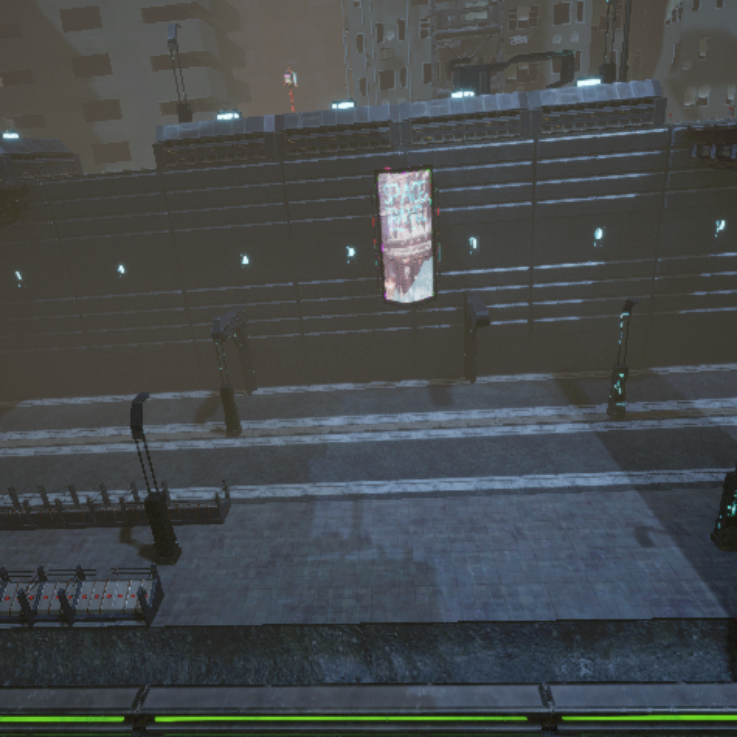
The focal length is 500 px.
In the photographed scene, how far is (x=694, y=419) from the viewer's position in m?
22.2

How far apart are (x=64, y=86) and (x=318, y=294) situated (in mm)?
27215

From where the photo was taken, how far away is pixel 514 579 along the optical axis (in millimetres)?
15375

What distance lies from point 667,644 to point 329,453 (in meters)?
12.8

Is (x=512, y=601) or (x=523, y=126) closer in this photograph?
(x=512, y=601)

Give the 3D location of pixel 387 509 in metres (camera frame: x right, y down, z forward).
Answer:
(0.64, 4.93, 18.40)

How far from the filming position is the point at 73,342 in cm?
2705

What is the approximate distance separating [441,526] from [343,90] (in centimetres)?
6065

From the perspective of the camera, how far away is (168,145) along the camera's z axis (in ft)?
75.4

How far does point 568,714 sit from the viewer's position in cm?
1250

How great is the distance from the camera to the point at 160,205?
23758 millimetres

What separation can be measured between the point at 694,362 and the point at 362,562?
2131 centimetres

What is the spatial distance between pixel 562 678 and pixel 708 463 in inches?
420

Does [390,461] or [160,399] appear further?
[160,399]

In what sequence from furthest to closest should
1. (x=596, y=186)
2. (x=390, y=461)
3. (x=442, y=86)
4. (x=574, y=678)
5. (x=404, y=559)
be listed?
(x=442, y=86), (x=596, y=186), (x=390, y=461), (x=404, y=559), (x=574, y=678)

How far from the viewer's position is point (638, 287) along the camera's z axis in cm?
2493

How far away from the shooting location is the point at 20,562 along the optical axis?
1730 cm

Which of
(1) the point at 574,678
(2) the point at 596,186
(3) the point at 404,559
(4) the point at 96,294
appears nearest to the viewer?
(1) the point at 574,678

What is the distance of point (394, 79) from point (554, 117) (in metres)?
15.8

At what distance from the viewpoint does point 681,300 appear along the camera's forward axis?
25.1m

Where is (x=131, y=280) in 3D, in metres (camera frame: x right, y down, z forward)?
(-12.60, -4.78, 25.67)

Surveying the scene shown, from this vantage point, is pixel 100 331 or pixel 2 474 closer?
pixel 2 474

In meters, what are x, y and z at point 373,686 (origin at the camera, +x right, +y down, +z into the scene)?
(0.09, 7.80, 13.25)
